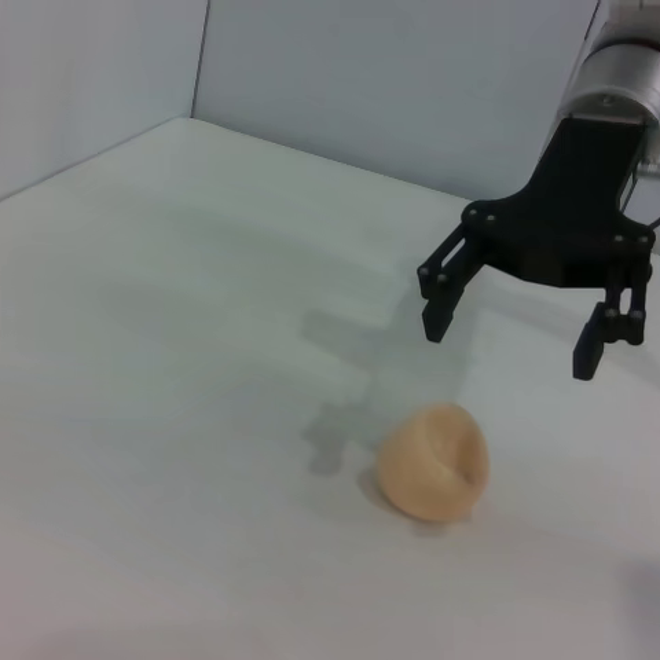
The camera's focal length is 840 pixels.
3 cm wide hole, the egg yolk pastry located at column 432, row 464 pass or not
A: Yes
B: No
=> B
